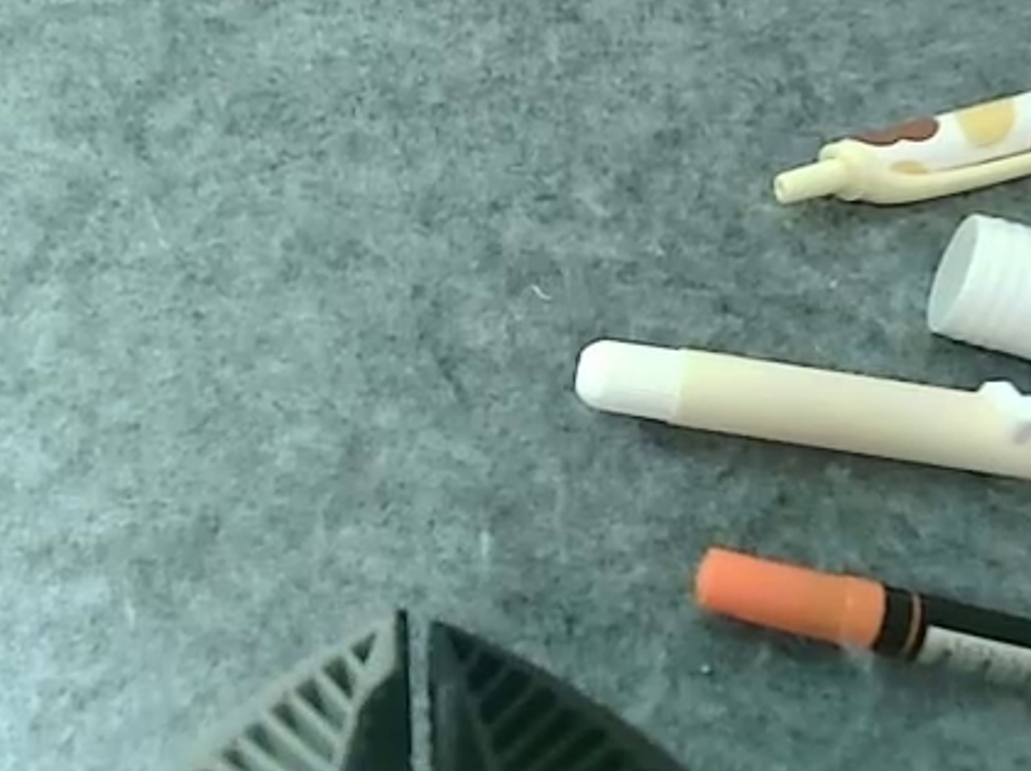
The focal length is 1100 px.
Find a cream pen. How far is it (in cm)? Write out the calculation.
Pixel: (995, 429)
Edge pixels: (887, 456), (898, 383)
Size in the image = sqrt((898 - 887)**2 + (456 - 383)**2) = 74 px
Real size ~ 1.1 cm
Distance from the camera = focal length * real size / size in the image = 1100 * 1.1 / 74 = 16.4 cm
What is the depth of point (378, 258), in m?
0.191
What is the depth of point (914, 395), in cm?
17.2
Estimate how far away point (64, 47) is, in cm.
20.7
